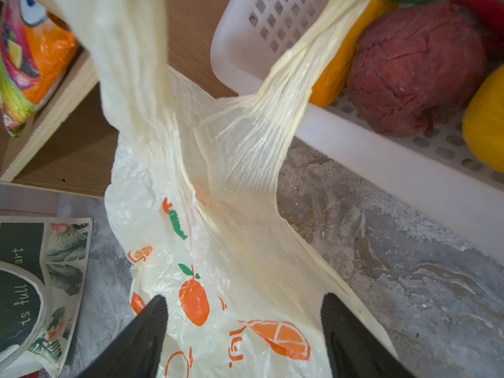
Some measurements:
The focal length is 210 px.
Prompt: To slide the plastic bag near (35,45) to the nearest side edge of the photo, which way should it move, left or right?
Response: left

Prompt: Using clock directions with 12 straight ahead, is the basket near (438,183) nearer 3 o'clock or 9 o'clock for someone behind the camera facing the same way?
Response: 3 o'clock

